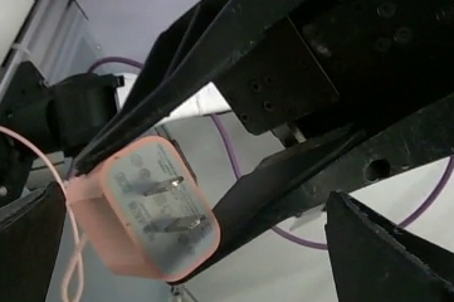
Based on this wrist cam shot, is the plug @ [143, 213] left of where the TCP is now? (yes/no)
Yes
